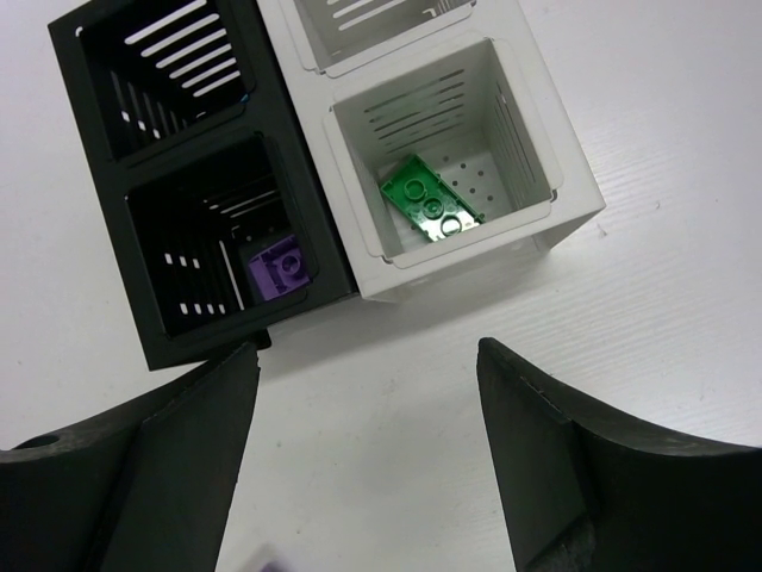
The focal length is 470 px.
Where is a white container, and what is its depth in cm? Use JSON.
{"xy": [450, 88], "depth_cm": 23.2}
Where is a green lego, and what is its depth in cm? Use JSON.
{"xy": [413, 190], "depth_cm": 29.9}
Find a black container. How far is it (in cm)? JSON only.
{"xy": [205, 175], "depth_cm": 23.8}
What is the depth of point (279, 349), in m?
0.347
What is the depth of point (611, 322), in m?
0.305
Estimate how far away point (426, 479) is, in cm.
32.3
